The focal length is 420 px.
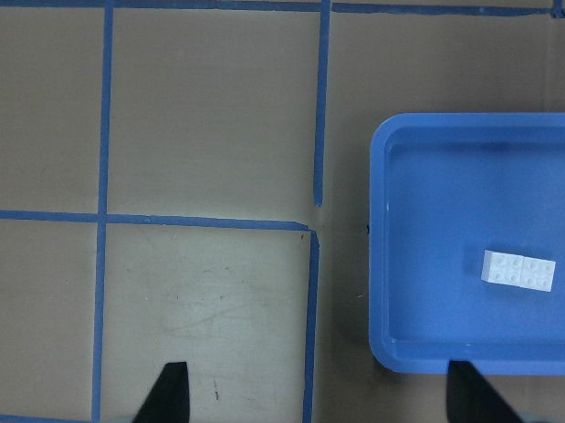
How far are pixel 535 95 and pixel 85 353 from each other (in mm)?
578

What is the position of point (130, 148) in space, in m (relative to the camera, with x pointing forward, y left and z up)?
(0.480, 0.171, 0.072)

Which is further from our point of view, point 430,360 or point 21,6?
point 21,6

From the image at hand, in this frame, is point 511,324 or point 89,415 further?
point 89,415

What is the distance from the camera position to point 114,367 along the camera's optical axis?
19.18 inches

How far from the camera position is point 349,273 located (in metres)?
0.467

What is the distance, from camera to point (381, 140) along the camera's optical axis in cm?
43.2

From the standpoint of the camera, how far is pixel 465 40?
17.83 inches

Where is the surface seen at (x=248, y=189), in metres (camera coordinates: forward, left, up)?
(0.473, 0.038, 0.025)

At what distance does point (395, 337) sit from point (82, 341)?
0.356 meters

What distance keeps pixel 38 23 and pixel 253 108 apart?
265mm

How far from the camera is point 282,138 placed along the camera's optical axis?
469 millimetres

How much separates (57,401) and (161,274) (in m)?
0.195

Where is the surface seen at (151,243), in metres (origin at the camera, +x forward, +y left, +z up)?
(0.481, 0.148, -0.037)

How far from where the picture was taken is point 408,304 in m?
0.462

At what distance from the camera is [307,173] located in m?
0.468

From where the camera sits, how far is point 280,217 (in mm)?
471

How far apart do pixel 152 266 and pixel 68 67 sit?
0.246 meters

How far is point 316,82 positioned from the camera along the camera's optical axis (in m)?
0.465

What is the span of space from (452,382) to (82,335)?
460 mm

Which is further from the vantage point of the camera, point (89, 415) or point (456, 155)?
point (89, 415)
